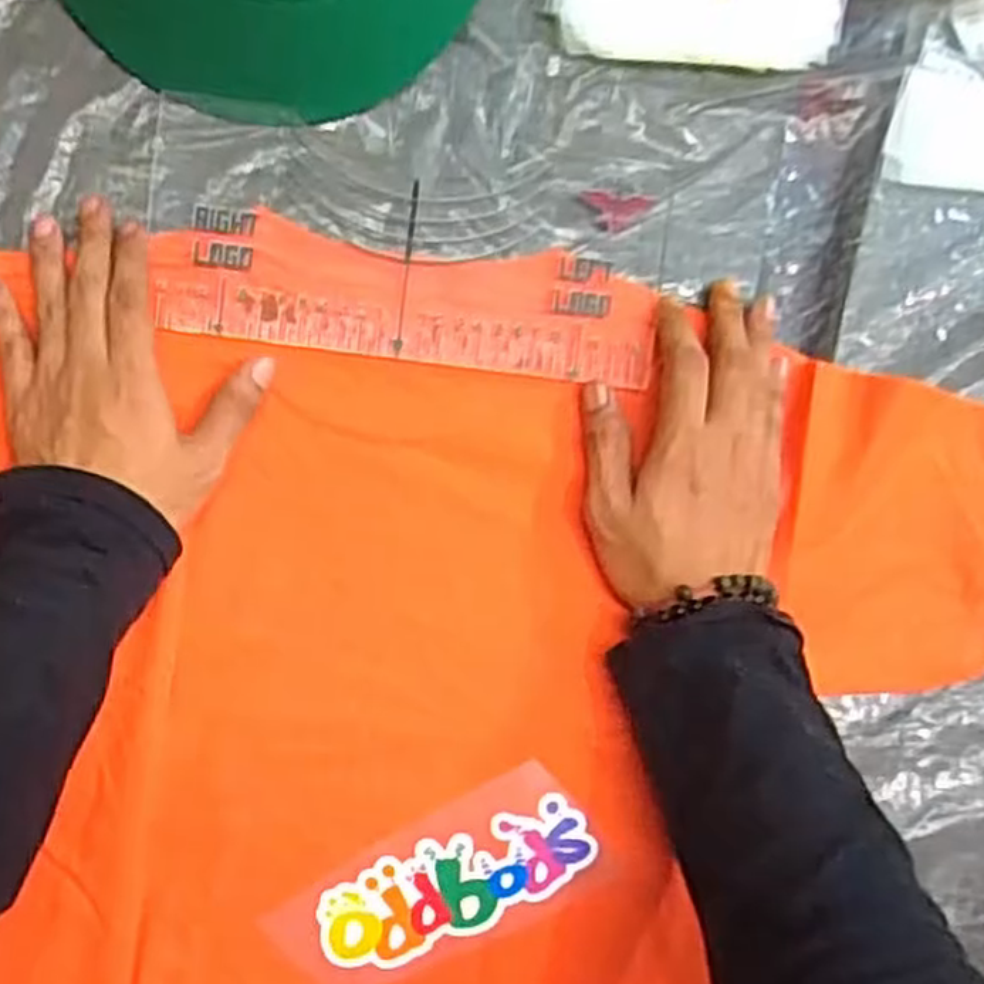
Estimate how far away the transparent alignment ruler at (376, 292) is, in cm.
51.2
